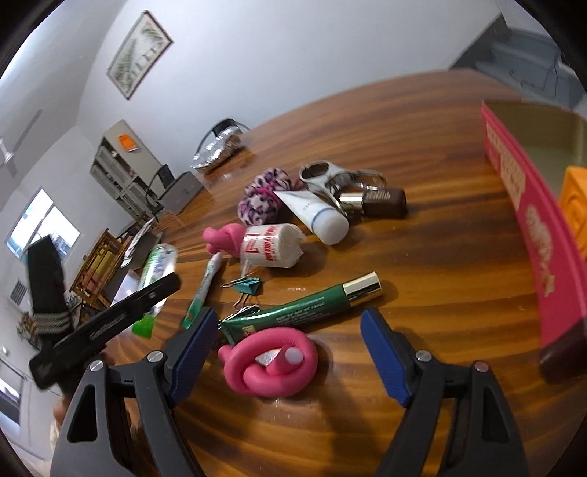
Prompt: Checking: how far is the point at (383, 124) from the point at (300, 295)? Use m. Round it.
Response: My estimate is 0.29 m.

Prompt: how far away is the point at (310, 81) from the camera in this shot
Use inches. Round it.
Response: Its depth is about 56 in.

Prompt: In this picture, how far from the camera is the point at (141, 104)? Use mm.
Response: Its depth is about 1923 mm.

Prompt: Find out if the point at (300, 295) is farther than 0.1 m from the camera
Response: yes

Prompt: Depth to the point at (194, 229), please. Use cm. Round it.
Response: It's 38 cm away.

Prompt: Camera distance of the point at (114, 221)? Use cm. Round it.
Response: Roughly 327 cm from the viewpoint.

